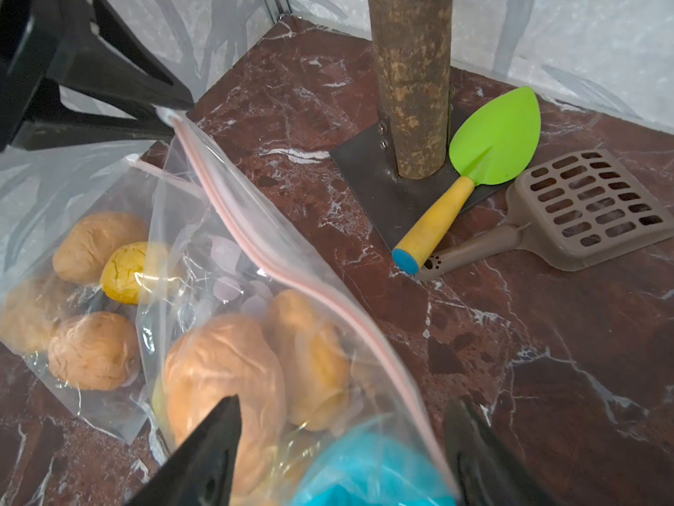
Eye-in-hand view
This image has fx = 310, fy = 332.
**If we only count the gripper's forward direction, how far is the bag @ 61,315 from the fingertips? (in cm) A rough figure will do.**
Looks like 17 cm.

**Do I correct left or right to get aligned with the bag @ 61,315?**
Left.

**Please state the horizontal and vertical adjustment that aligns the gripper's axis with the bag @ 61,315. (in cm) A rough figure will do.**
It's 28 cm left and 11 cm down in the gripper's frame.

